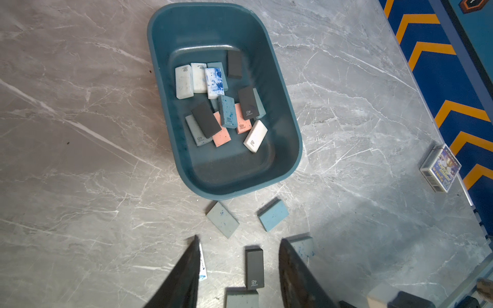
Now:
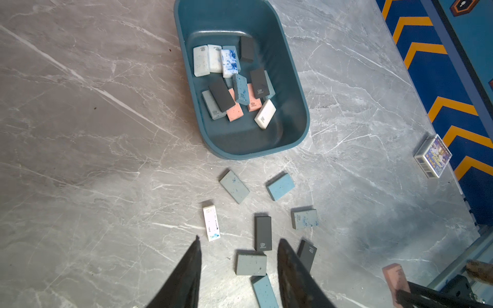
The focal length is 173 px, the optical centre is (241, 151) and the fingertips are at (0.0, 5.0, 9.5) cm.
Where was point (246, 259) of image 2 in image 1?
[236, 299]
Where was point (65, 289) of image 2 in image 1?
out of view
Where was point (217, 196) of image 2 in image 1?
[204, 231]
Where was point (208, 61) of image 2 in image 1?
[191, 82]
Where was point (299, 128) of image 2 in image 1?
[291, 152]
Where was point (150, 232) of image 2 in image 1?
[131, 276]
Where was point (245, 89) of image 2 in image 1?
[232, 111]
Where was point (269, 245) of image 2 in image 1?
[262, 282]
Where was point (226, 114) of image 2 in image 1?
[212, 139]
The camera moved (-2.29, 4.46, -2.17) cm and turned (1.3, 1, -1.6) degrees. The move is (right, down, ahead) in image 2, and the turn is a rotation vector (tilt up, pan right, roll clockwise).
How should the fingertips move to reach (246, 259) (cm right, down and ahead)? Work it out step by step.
Same point in image 1: (236, 299)
Lens distortion: small
Without the rotation = (236, 299) rotated by (-1.3, -1, 1.6) degrees = (229, 306)
Disparity in y = 306 - 259 = 47 px
Pixels from centre = 306 - 151 = 155 px
Depth = (focal length * move down - pixels from centre * move ahead) / disparity = (173 * 4.46 - 155 * (-2.17)) / 47 = (771.58 - (-336.35)) / 47 = 1107.93 / 47 = 23.6 cm
Right of the camera: about 0.7 cm
Down from the camera: about 13.8 cm
From the fingertips = (right, down, depth) - fingertips = (0.7, 13.8, 23.6) - (0.0, 5.0, 9.5) = (0.7, 8.8, 14.1) cm
Would closing now pinch that exact spot? no
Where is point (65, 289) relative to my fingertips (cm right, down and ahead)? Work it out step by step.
Same point in image 1: out of view, so can't triangulate
Estimated depth: about 19.3 cm
Right of the camera: about -19.7 cm
Down from the camera: about 14.5 cm
From the fingertips = (right, down, depth) - fingertips = (-19.7, 14.5, 19.3) - (0.0, 5.0, 9.5) = (-19.7, 9.5, 9.8) cm
Would closing now pinch that exact spot? no
